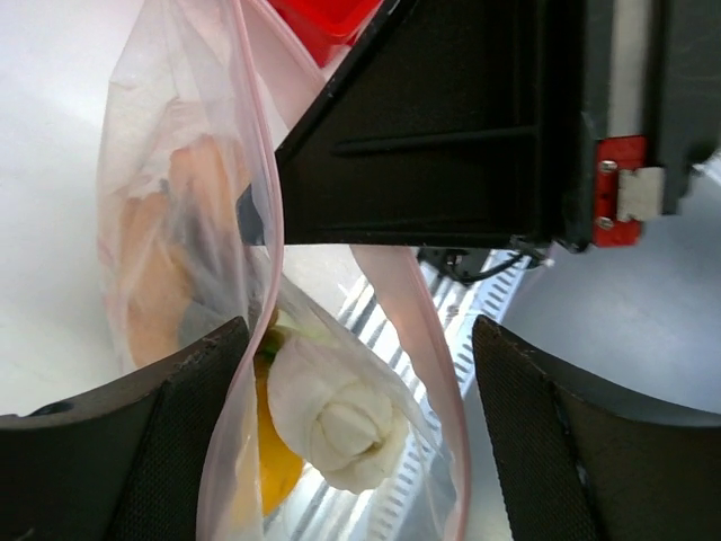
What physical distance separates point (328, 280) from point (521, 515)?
35.1cm

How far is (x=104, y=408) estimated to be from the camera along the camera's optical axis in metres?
0.074

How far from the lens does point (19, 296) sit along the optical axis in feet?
1.204

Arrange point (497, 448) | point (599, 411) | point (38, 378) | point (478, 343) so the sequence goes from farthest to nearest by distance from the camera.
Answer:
point (38, 378)
point (478, 343)
point (497, 448)
point (599, 411)

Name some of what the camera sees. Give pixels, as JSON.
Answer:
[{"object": "leek stalk", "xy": [338, 413]}]

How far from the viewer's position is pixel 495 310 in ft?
1.588

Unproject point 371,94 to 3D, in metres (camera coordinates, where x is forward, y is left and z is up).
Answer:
(0.106, -0.002, 0.043)

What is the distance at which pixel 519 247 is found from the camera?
0.096 meters

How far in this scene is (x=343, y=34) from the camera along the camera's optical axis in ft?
1.354

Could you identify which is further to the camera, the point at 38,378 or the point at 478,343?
the point at 38,378

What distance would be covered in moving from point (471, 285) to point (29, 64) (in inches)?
18.88

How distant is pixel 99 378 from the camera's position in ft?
1.221

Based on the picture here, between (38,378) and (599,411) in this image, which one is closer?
(599,411)

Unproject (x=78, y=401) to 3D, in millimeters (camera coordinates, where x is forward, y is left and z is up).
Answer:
(79, 52, -23)

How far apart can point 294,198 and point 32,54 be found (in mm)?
446

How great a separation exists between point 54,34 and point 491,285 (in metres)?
0.503

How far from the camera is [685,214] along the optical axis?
0.591m

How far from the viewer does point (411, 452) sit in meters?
0.431
